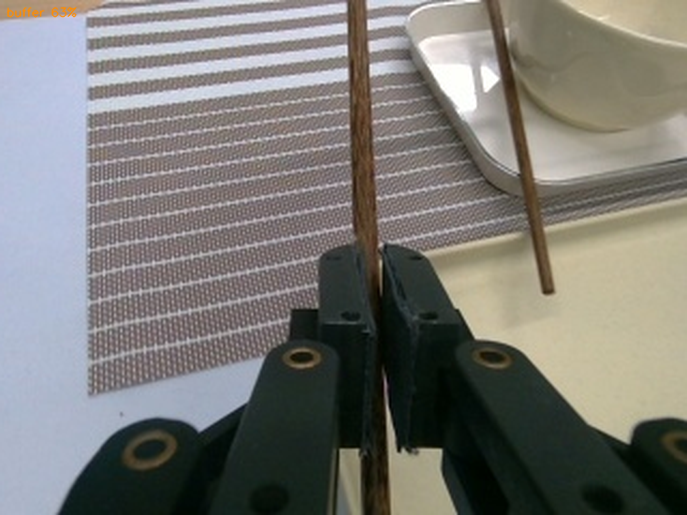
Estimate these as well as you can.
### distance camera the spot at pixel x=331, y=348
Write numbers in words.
Seven centimetres.

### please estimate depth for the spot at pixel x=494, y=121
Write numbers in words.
Twenty-five centimetres.

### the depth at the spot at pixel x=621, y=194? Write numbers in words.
Twenty-three centimetres.

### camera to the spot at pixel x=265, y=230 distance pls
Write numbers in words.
Twenty centimetres.

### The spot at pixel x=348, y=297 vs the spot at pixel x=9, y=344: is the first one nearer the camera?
Yes.

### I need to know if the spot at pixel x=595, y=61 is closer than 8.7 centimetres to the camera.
No.

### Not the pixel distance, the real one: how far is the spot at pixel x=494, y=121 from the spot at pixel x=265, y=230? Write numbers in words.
Fourteen centimetres.

